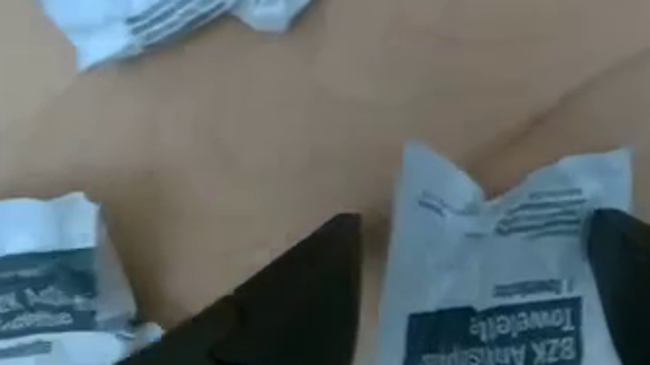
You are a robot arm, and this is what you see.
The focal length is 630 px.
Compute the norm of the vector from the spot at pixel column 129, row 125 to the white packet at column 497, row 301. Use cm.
7.1 cm
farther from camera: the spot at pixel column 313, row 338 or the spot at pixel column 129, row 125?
The spot at pixel column 129, row 125
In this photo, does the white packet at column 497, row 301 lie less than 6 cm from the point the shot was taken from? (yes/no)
No
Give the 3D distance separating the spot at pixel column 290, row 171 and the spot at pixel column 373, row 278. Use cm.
2.4 cm
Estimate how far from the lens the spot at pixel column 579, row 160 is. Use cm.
10.0 cm
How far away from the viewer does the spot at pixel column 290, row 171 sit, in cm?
11.2 cm
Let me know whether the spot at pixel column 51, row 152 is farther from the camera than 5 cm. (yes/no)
Yes
